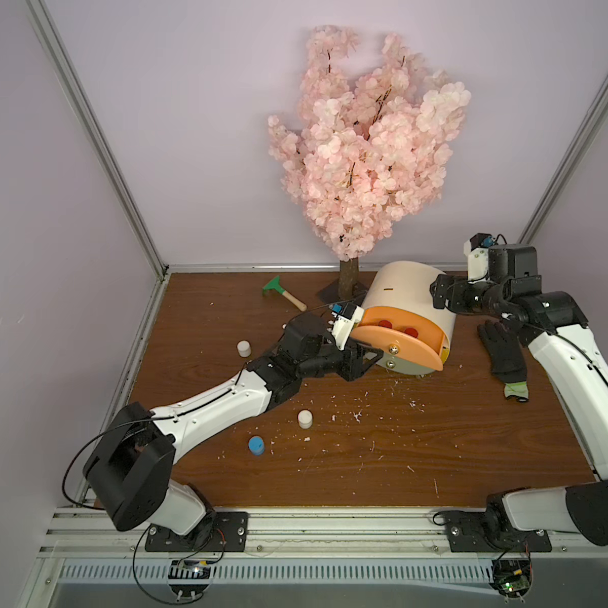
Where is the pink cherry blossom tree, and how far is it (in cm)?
(359, 156), 66.5 cm
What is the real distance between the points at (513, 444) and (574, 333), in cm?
50.6
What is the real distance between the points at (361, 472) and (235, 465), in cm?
28.7
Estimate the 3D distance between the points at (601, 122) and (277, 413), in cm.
103.0
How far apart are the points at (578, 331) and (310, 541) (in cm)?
62.5
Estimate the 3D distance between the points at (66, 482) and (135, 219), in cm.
82.5
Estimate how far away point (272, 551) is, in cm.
73.1
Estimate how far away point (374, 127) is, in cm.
66.1
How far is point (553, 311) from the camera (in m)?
0.498
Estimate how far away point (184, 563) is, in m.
0.717
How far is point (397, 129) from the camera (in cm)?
64.4
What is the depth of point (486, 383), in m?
0.960
